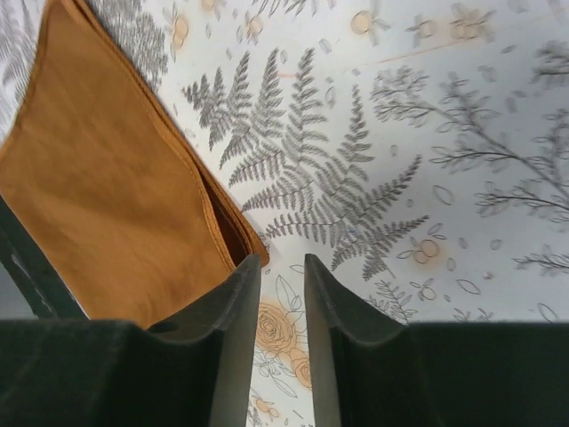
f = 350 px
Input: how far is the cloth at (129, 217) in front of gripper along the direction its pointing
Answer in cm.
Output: 9 centimeters
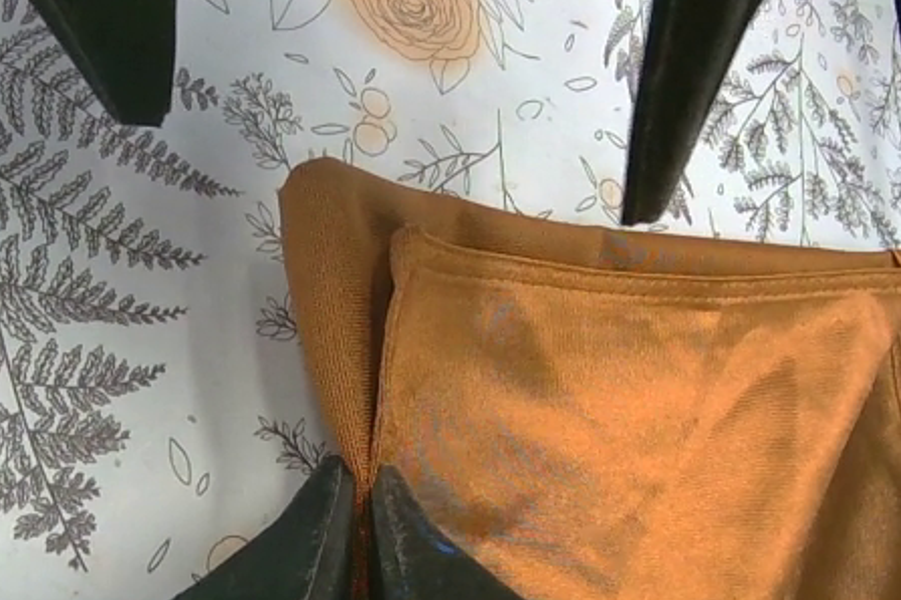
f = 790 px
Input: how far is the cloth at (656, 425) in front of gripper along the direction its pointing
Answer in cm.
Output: 4 centimeters
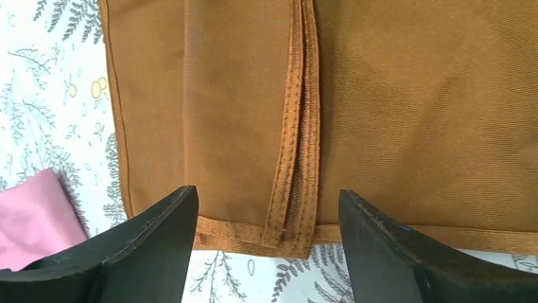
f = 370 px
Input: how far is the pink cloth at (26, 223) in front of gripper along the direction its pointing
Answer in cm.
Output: 4 centimeters
